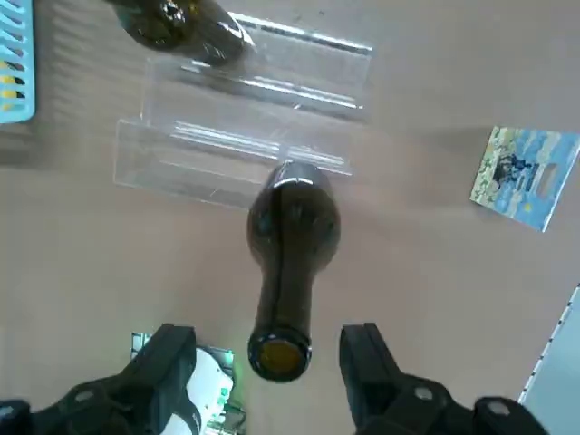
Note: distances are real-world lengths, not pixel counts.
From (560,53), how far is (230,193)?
53.8 cm

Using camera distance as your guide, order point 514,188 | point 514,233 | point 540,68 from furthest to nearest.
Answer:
point 514,233 → point 540,68 → point 514,188

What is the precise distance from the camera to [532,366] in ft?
2.205

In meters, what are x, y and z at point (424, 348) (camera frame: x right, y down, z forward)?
(0.252, 0.243, 0.667)

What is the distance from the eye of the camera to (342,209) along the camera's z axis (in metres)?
0.588

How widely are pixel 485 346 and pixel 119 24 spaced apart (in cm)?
83.1

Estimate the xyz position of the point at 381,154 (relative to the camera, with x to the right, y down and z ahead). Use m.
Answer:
(0.141, -0.107, 0.559)

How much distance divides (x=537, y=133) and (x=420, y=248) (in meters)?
0.243

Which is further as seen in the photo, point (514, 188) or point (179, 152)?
point (179, 152)

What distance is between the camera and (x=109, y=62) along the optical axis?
1.738ft

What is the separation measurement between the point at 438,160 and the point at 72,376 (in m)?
0.817

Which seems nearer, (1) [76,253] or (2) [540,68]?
(2) [540,68]

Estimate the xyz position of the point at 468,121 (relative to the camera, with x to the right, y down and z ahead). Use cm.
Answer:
(27.2, -15.4, 54.0)

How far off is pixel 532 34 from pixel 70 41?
68.1 cm

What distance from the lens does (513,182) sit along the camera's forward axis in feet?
1.588

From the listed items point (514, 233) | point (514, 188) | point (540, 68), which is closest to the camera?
point (514, 188)

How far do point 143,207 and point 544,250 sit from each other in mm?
693

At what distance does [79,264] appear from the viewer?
63.4 centimetres

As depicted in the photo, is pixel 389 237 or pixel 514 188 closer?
pixel 514 188

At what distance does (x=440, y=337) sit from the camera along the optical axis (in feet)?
2.160

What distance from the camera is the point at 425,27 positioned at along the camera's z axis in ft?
1.650

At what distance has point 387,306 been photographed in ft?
2.105

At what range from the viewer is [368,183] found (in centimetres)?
57.4
